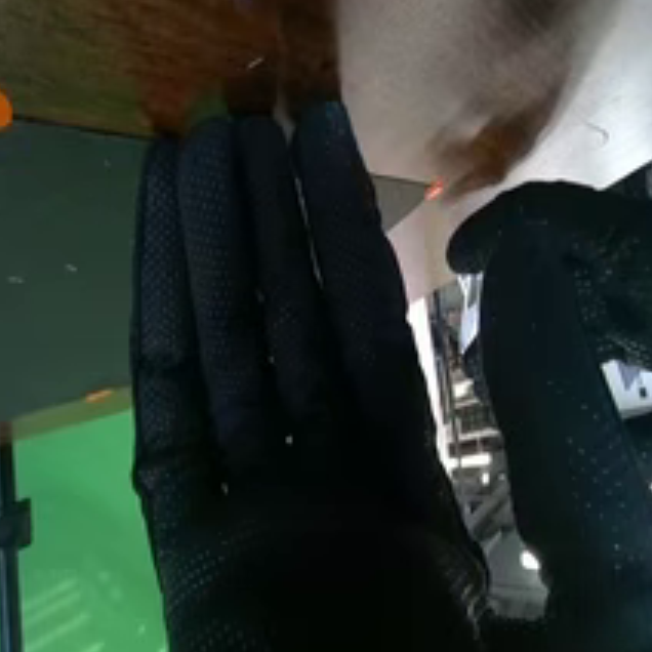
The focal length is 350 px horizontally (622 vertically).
Compared with the spot at pixel (210,72), is the spot at pixel (115,622) closer to the camera? (yes/no)
no
Of the spot at pixel (53,616) and the spot at pixel (124,59), which sits deeper in the scene?
the spot at pixel (53,616)
what is distance of the spot at pixel (1,552) to the camera
A rough figure will do.
39 cm
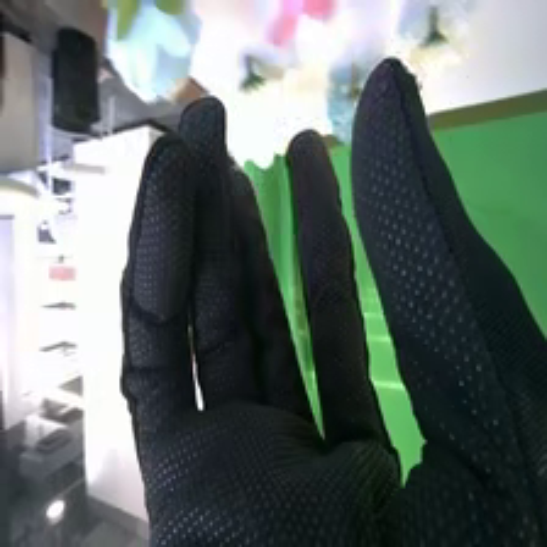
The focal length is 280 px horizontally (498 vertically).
Compared with the spot at pixel (137,140), is the spot at pixel (30,76) closer to the camera? (yes/no)
yes
Of the spot at pixel (260,177) and the spot at pixel (516,133), which sits deeper in the scene?
the spot at pixel (260,177)
what is distance of the spot at pixel (89,47) to the camera
A rough figure will do.
172 cm
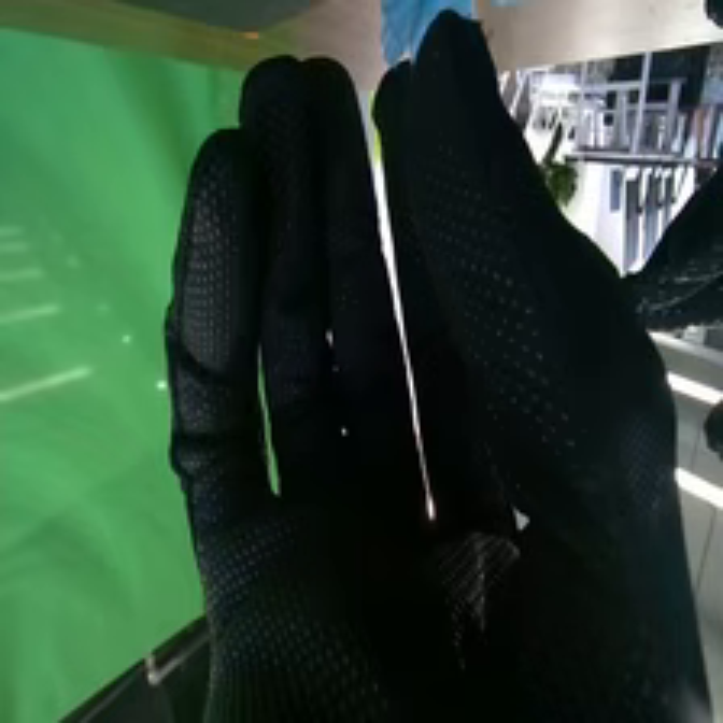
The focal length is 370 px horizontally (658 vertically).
Compared with the spot at pixel (24,317), is the spot at pixel (104,427) closer to the camera? (yes/no)
no
Of the spot at pixel (37,350) and the spot at pixel (146,369), which sits deeper in the scene?
the spot at pixel (146,369)
what is distance of the spot at pixel (104,185) to the camera
A rough figure will do.
104 cm
